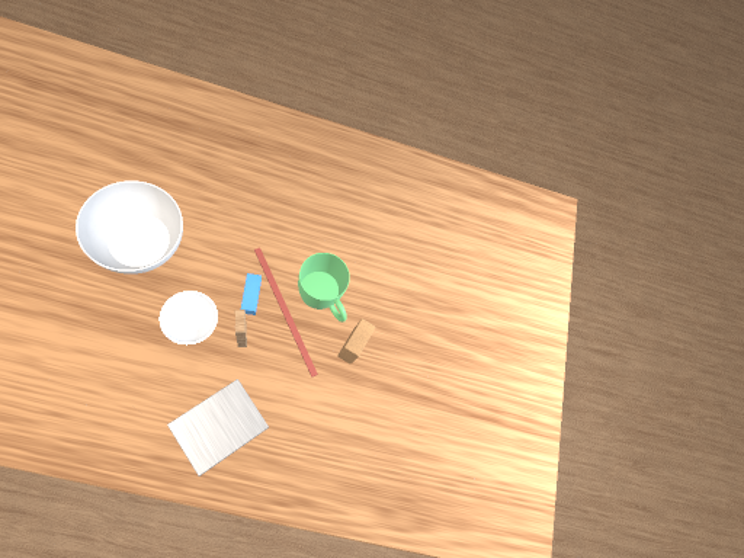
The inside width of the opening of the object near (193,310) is 8 cm.
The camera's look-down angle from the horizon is 68 deg.
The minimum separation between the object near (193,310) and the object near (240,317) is 3 cm.
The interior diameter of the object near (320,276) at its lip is 8 cm.
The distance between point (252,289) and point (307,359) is 15 cm.
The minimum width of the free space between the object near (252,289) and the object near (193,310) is 4 cm.
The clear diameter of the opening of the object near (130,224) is 15 cm.
